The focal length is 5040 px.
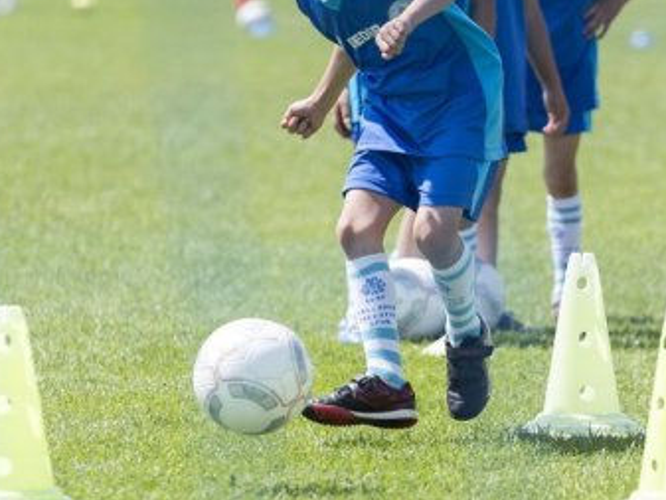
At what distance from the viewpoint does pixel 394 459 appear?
13.7m

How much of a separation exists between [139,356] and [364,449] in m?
3.31

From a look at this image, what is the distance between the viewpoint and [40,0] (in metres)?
61.3

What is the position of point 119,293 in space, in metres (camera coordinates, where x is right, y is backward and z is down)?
(-0.85, -20.16, 0.17)

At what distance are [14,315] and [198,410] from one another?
9.88ft

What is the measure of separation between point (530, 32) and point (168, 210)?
7570 mm

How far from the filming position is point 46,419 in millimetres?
14861

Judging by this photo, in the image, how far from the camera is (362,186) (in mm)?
14835

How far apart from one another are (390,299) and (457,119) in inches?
22.3

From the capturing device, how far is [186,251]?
74.0 ft

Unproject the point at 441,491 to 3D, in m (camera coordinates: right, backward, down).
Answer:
(0.28, -12.86, 0.61)

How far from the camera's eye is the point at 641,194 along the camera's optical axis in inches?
1070

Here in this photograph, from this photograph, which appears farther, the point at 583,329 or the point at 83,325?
the point at 83,325

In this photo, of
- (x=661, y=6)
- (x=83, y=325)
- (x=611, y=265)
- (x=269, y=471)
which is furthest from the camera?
(x=661, y=6)

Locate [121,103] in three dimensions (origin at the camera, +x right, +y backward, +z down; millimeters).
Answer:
(-1527, -36397, -1056)

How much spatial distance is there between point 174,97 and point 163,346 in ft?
64.9

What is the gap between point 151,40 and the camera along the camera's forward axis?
1920 inches

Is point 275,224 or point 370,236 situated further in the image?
point 275,224

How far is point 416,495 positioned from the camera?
41.8 feet

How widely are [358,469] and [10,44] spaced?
113 feet

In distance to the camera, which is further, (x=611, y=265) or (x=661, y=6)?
(x=661, y=6)

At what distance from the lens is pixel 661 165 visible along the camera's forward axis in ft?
98.0

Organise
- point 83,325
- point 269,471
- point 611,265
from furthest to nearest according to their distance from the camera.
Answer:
1. point 611,265
2. point 83,325
3. point 269,471
